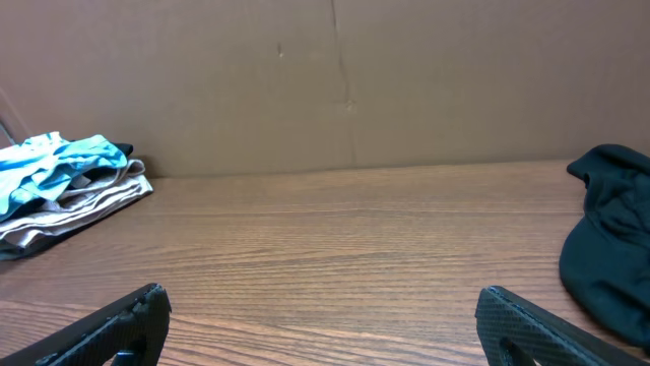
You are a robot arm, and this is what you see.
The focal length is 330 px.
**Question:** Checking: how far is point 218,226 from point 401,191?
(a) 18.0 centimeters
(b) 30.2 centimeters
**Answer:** b

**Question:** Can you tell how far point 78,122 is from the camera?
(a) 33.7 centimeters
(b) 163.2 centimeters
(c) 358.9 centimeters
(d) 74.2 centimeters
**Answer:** d

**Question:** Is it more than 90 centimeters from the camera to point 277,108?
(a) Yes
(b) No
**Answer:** b

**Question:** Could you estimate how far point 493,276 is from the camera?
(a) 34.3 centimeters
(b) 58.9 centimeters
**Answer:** a

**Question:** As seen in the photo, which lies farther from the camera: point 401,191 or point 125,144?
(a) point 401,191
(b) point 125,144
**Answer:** b

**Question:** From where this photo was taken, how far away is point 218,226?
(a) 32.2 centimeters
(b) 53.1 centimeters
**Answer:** b

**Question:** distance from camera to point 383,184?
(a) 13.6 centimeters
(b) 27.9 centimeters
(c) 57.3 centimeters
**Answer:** c

